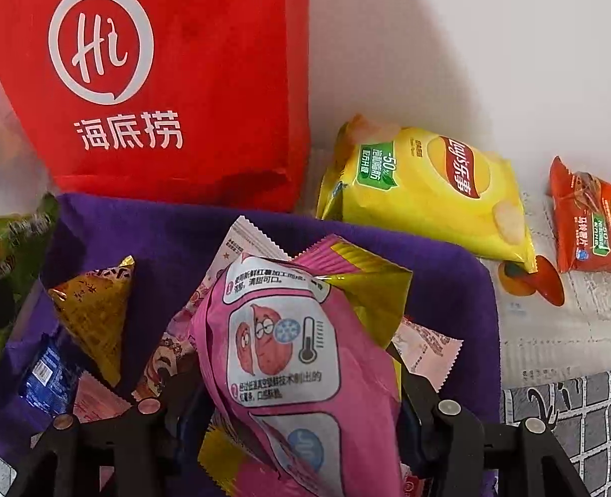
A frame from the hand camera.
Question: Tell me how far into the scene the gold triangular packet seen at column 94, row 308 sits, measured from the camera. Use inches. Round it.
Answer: 6 in

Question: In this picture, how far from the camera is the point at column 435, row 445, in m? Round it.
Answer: 0.06 m

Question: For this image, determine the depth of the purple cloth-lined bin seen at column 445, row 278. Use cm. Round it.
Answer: 18 cm

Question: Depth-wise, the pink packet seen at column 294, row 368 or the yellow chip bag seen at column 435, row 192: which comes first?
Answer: The pink packet

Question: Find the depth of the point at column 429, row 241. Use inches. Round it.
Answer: 7 in

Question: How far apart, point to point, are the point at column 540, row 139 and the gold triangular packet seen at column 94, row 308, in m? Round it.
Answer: 0.43 m

